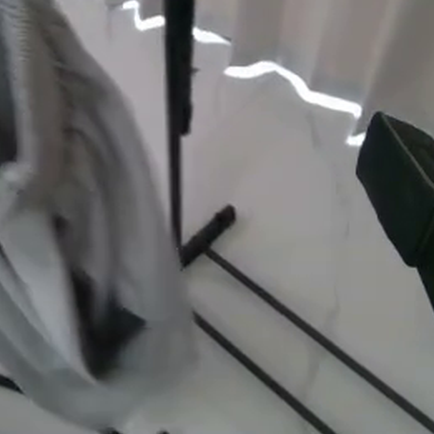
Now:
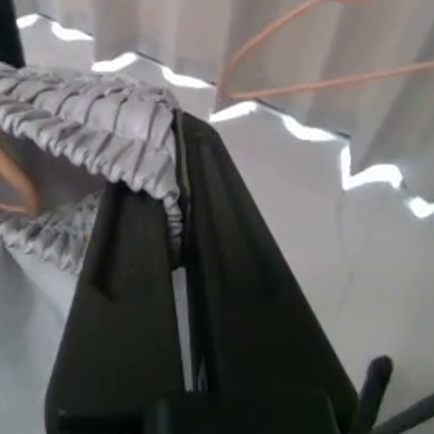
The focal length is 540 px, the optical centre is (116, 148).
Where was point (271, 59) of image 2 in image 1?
[430, 82]
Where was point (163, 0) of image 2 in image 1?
[315, 10]
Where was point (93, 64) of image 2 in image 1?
[227, 67]
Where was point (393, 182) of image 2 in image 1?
out of view
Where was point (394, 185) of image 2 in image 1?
out of view
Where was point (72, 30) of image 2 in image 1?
[209, 33]
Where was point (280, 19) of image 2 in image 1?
out of view
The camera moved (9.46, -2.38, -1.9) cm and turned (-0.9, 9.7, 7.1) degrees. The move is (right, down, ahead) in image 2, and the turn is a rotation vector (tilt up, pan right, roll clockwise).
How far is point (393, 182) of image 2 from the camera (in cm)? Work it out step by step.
Same point in image 1: out of view, so can't triangulate
Depth: about 136.4 cm
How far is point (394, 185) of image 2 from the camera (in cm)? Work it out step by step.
Same point in image 1: out of view, so can't triangulate
Depth: about 136.3 cm
